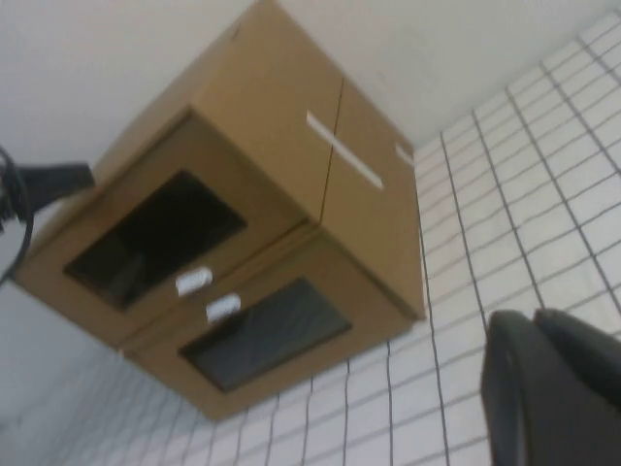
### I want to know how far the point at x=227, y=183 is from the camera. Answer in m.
Approximately 0.447 m

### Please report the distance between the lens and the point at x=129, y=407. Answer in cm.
Approximately 88.0 cm

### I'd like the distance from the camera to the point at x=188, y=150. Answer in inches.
Approximately 17.1 in

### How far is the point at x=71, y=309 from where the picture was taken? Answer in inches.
Approximately 21.7 in

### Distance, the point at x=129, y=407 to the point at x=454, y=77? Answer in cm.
Approximately 65.1 cm

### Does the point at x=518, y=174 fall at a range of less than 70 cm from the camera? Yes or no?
Yes

